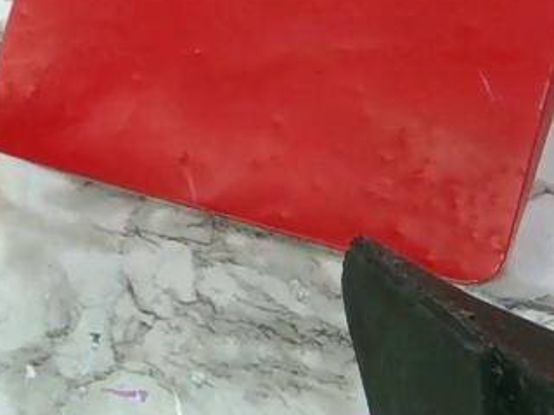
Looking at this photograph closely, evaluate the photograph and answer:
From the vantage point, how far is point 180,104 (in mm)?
322

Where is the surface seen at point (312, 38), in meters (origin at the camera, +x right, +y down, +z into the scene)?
(0.014, -0.069, 0.308)

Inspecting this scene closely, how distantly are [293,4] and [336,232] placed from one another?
9.6cm

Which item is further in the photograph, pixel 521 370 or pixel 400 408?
pixel 400 408

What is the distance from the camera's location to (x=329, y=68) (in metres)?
0.304

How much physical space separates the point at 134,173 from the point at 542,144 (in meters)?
0.162

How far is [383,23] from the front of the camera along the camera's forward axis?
0.984ft

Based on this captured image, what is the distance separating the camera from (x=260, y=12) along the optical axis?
31.6 cm

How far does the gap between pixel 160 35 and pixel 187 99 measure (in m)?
0.034

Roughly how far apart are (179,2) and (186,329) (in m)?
0.164

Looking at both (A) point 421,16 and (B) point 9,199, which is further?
(B) point 9,199

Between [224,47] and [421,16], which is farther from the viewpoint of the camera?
[224,47]

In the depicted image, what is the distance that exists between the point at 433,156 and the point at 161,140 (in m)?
0.112

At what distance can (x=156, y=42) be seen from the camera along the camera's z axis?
0.329 m

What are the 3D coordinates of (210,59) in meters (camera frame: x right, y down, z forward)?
(-0.029, -0.064, 0.321)

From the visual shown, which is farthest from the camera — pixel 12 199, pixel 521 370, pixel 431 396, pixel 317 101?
pixel 12 199

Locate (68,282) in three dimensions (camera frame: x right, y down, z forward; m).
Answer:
(-0.116, 0.042, 0.408)

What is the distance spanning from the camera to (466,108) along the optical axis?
0.943 ft

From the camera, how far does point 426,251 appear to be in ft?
0.935

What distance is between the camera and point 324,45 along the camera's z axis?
306 mm

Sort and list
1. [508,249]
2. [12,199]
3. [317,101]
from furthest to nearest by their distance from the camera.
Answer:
[12,199] → [317,101] → [508,249]

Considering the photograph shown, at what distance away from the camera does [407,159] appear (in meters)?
0.291

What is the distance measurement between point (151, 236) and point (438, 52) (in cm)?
17.9
